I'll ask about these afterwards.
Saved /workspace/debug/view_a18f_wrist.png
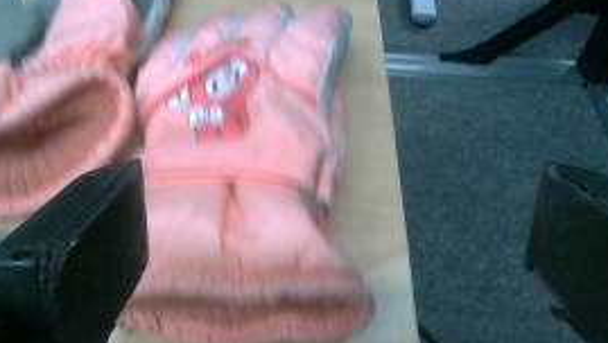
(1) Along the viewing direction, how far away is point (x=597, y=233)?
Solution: From the lens, point (x=597, y=233) is about 0.076 metres away.
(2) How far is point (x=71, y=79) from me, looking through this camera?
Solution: Point (x=71, y=79) appears at a camera distance of 0.195 metres.
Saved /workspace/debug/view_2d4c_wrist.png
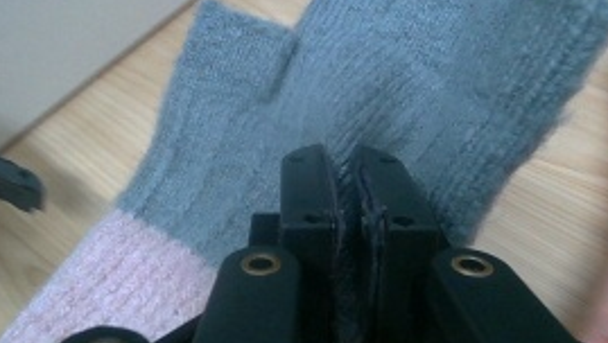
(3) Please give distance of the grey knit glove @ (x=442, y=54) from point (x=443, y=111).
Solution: A straight line from the grey knit glove @ (x=442, y=54) to point (x=443, y=111) would be 0.014 metres long.
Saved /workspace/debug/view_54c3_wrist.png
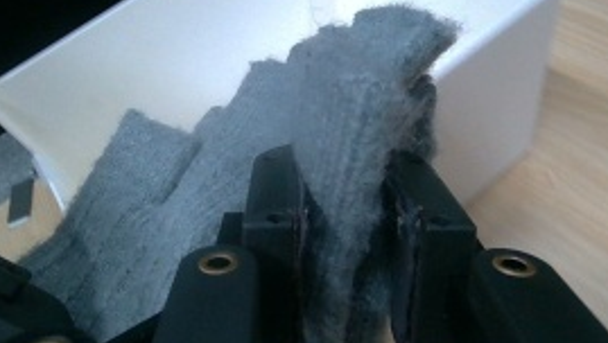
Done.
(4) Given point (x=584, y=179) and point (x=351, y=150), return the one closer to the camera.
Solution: Between point (x=584, y=179) and point (x=351, y=150), the one closer to the camera is point (x=351, y=150).
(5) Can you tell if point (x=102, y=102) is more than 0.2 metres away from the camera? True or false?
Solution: true
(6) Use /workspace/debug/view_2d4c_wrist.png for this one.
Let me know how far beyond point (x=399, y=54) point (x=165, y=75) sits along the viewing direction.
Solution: Measured from the camera, point (x=165, y=75) sits behind point (x=399, y=54) by 0.202 metres.
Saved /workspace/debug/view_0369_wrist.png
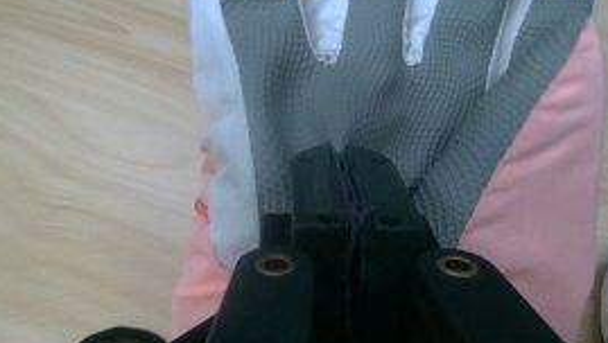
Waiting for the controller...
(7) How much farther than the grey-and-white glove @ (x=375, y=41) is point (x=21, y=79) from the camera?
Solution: Point (x=21, y=79) is farther from the camera than the grey-and-white glove @ (x=375, y=41) by 0.139 metres.
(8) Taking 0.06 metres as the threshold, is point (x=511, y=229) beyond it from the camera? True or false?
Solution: true
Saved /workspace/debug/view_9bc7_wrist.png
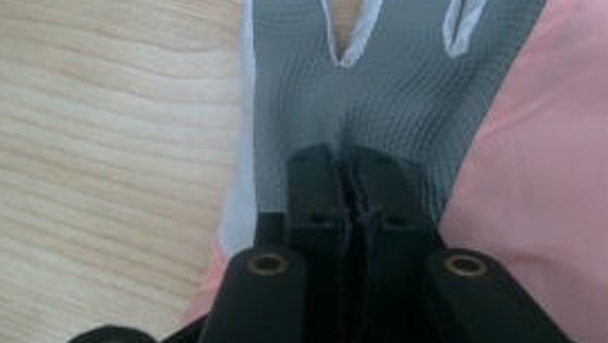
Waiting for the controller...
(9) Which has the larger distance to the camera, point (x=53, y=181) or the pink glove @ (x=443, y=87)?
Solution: Measured from the camera, the farther of point (x=53, y=181) and the pink glove @ (x=443, y=87) is point (x=53, y=181).
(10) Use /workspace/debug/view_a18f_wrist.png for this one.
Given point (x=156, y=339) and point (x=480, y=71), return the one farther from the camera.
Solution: Between point (x=156, y=339) and point (x=480, y=71), the more distant from the lens is point (x=480, y=71).
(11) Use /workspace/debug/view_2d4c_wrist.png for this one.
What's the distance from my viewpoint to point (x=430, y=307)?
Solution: The estimated depth of point (x=430, y=307) from the camera is 0.072 metres.
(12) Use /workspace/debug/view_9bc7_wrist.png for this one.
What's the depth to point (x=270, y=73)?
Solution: Point (x=270, y=73) lies at roughly 0.115 metres from the camera.
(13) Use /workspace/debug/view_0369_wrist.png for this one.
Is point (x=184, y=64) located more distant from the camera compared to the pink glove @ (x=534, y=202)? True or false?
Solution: true
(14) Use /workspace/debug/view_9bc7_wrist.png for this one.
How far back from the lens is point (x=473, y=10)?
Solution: Measured from the camera, point (x=473, y=10) is 0.126 metres away.
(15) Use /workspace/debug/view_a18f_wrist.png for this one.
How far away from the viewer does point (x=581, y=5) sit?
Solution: The z-distance from the camera to point (x=581, y=5) is 1.106 metres.
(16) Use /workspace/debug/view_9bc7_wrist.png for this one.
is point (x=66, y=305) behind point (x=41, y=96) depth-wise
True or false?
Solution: false
